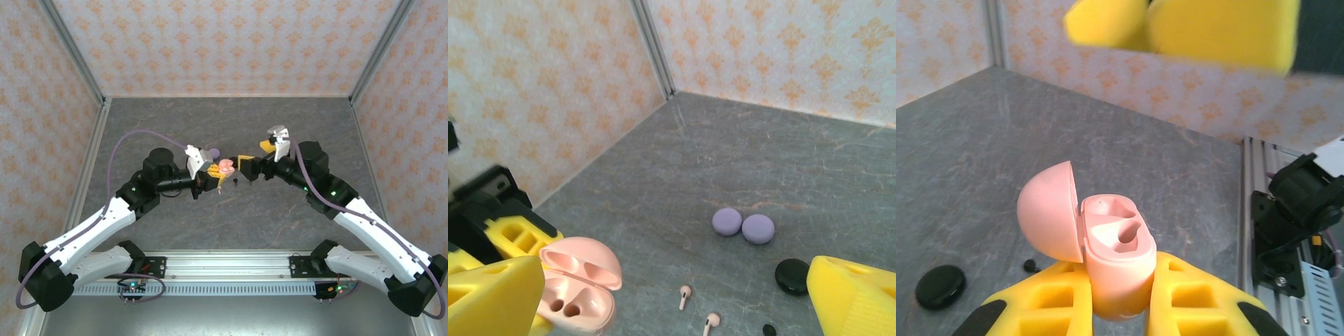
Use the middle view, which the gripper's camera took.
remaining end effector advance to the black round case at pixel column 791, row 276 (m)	0.19
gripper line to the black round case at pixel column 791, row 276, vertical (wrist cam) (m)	down by 0.21
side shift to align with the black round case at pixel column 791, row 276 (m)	right by 0.15
